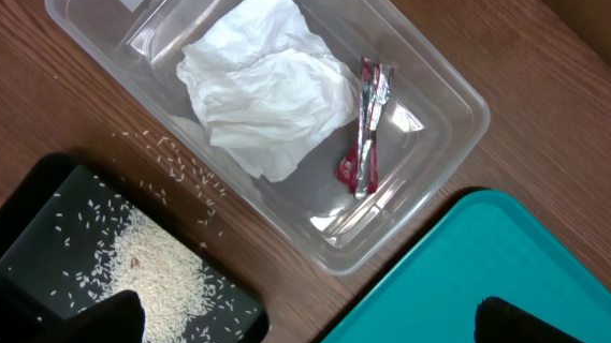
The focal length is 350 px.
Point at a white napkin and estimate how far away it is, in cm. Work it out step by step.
Location: (273, 89)
Edges: (213, 25), (313, 147)
Span in pixels = √((313 − 213)² + (147 − 25)²) = 158 px
Physical span ≈ 15.6 cm
Depth = focal length × physical span / span in pixels = 350 × 15.6 / 158 = 34.6 cm
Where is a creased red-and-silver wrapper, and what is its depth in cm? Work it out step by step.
Location: (359, 164)
Edges: (355, 197), (374, 62)
Span in pixels = √((374 − 355)² + (197 − 62)²) = 136 px
Physical span ≈ 12.6 cm
Depth = focal length × physical span / span in pixels = 350 × 12.6 / 136 = 32.4 cm
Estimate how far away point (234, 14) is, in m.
0.341
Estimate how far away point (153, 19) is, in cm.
35.1
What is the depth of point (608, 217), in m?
0.394
